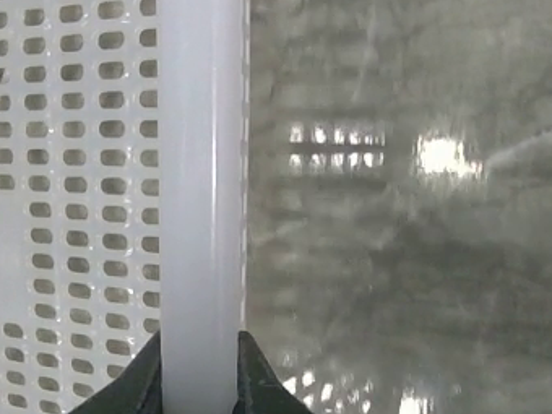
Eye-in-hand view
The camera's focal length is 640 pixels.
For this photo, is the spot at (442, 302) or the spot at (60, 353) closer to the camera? the spot at (442, 302)
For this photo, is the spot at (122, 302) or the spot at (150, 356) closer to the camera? the spot at (150, 356)
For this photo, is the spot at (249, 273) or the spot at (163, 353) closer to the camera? the spot at (163, 353)
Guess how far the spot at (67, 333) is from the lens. 23.2 cm
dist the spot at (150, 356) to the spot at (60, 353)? 13.2 cm
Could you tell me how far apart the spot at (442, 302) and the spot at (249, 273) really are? 6.2 cm
